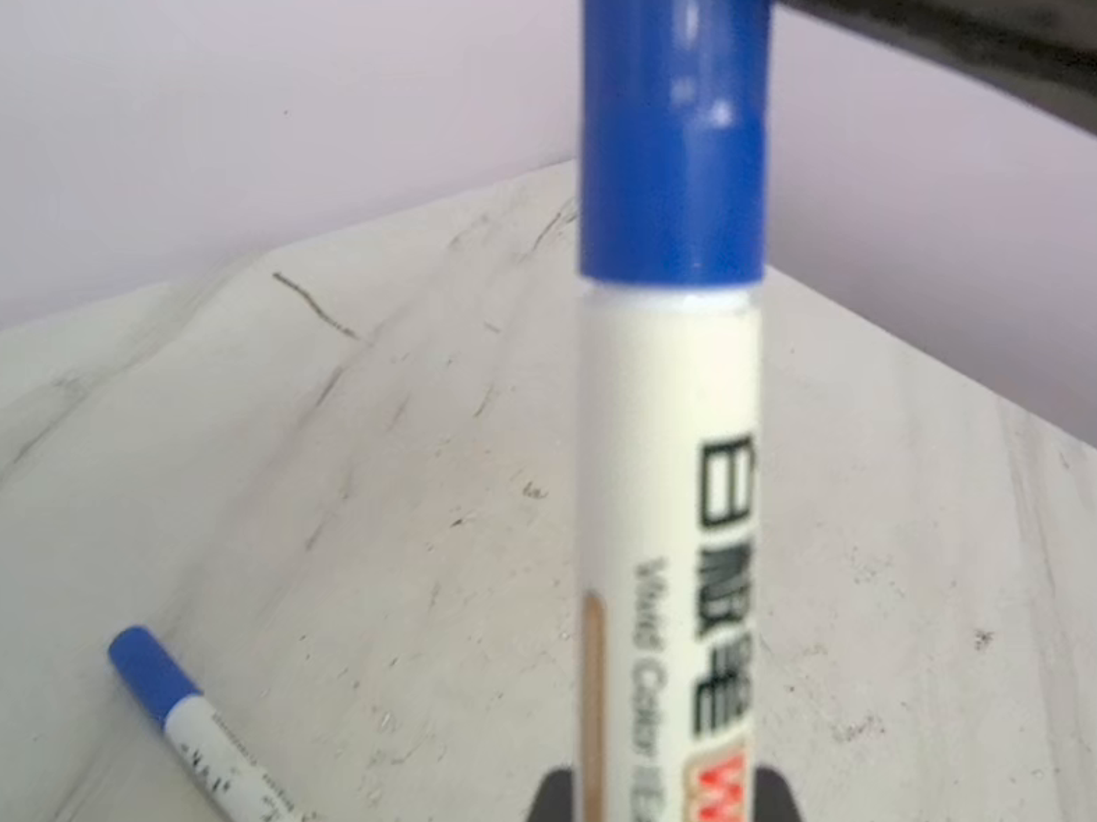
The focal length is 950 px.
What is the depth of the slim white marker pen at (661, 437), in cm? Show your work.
True size ≈ 1.2 cm
Edge pixels: (580, 437), (756, 437)
Size in pixels = 756 - 580 = 176 px
Depth = focal length * true size / size in pixels = 950 * 1.2 / 176 = 6.5 cm
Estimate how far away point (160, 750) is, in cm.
28.7
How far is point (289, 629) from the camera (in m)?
0.33
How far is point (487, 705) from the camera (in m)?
0.32
